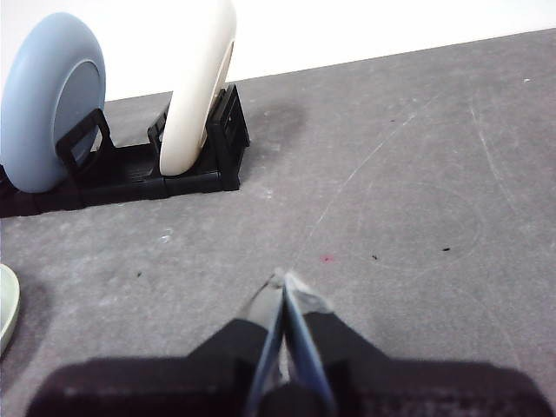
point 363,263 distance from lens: 0.30 m
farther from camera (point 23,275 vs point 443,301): Point 23,275
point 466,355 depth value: 0.22 m
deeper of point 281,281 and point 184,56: Point 184,56
